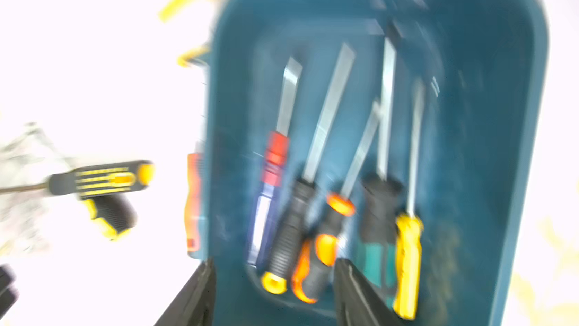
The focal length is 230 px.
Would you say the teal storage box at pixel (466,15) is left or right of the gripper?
Right, judging by the image.
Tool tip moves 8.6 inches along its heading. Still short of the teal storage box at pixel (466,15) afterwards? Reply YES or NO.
NO
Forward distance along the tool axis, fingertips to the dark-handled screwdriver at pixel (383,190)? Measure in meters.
About 0.066 meters.
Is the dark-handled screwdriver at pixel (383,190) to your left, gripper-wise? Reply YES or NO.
NO
